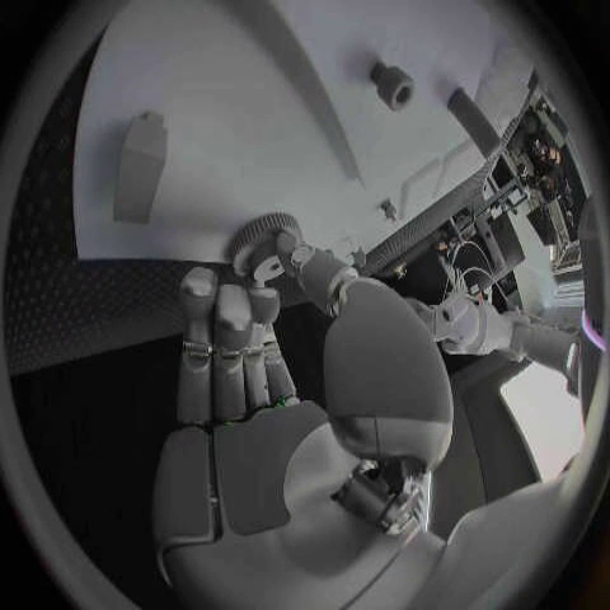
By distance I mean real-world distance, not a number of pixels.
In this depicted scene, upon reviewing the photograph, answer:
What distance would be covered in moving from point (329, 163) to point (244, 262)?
8.6 cm

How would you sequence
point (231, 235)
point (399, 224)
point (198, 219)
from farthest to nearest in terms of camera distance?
point (399, 224) → point (231, 235) → point (198, 219)

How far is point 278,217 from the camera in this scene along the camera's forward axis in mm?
113

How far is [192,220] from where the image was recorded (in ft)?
0.266

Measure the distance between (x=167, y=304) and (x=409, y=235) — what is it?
0.544 metres

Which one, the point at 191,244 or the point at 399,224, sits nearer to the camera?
the point at 191,244

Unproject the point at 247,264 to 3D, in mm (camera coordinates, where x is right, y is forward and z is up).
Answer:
(-44, 135, 27)

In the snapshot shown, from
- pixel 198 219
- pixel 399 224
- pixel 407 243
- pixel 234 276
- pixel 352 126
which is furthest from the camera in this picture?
pixel 407 243

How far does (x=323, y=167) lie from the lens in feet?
0.309

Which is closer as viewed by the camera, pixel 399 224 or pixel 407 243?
pixel 399 224

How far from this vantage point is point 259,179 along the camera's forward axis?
0.083 m

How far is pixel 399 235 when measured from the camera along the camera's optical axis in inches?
14.05

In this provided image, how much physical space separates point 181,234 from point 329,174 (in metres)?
0.100

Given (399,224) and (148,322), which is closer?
(148,322)

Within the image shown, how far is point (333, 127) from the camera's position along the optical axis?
0.071 meters

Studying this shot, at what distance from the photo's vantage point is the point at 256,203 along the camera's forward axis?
0.319 feet

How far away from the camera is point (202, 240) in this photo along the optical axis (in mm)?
99

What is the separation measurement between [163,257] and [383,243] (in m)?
0.382

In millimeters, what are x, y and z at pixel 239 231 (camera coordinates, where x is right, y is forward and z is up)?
(-43, 112, 41)

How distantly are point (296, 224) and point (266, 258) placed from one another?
0.032m

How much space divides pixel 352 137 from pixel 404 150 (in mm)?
58

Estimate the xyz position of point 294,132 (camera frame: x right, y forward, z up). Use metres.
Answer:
(-0.003, 0.067, 0.067)

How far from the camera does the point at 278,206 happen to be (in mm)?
109
